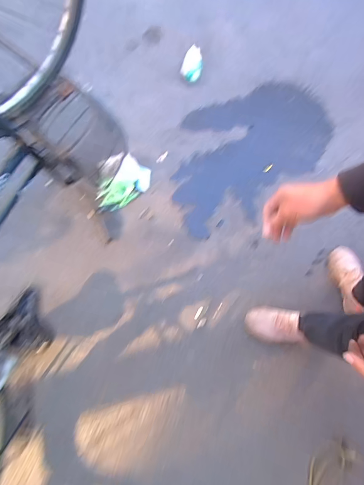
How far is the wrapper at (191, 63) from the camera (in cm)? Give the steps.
Edges: (199, 47), (186, 81)
True span: about 16.8 cm
Span in pixels = sqrt((199 - 186)^2 + (81 - 47)^2) = 36 px
Focal length: about 290 px
Distance = focal length * true span / span in pixels = 290 * 16.8 / 36 = 135.3 cm
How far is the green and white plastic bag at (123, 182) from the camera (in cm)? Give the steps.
Edges: (121, 153), (121, 208)
True span: about 22.9 cm
Span in pixels = 208 - 153 = 55 px
Distance = focal length * true span / span in pixels = 290 * 22.9 / 55 = 120.7 cm
